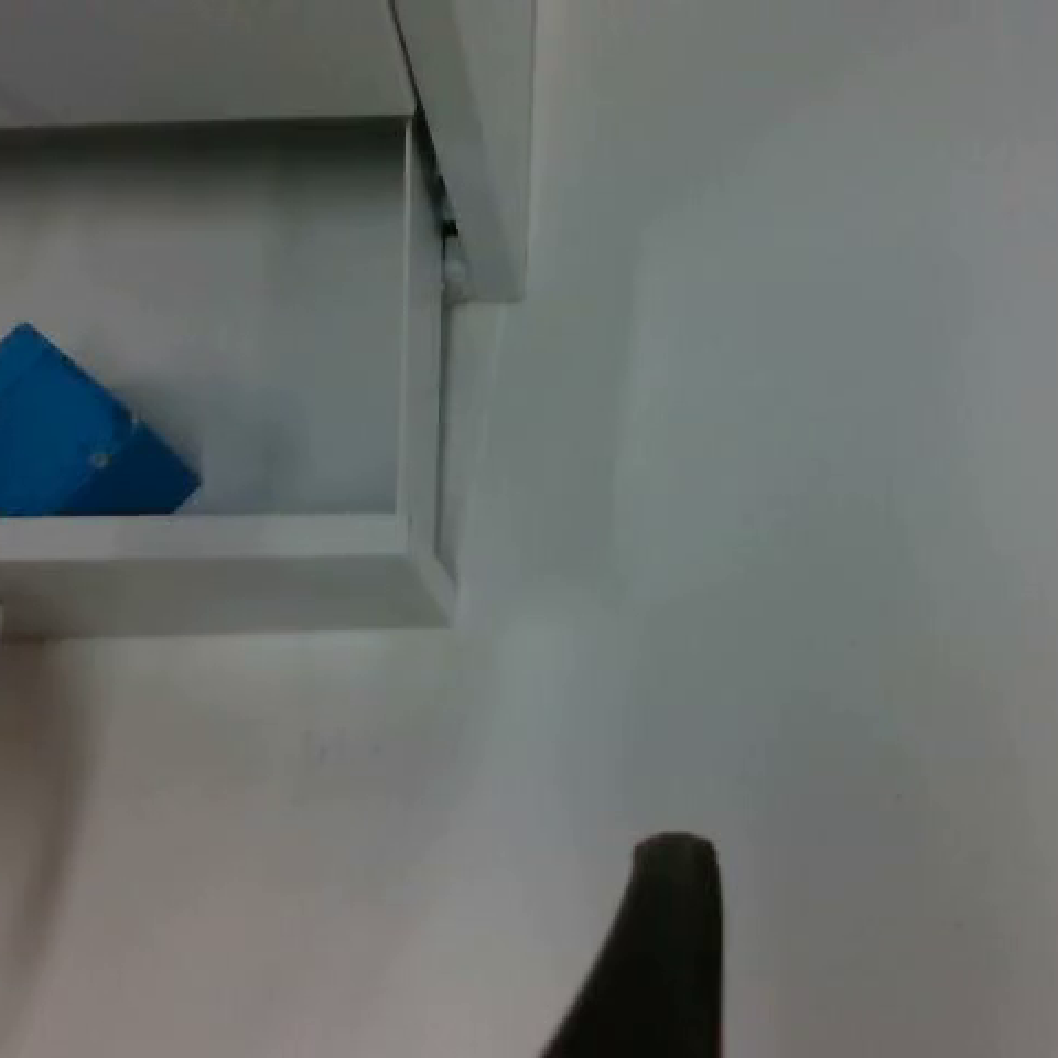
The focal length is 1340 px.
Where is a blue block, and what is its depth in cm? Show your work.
Pixel: (27, 435)
Edges: (3, 514), (111, 395)
Apparent size = sqrt((111 - 3)^2 + (514 - 395)^2) = 161 px
Real size: about 4.3 cm
Distance = focal length * real size / apparent size = 1340 * 4.3 / 161 = 35.8 cm
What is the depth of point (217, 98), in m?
0.366
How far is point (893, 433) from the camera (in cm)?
43.2
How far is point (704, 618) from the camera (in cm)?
40.8
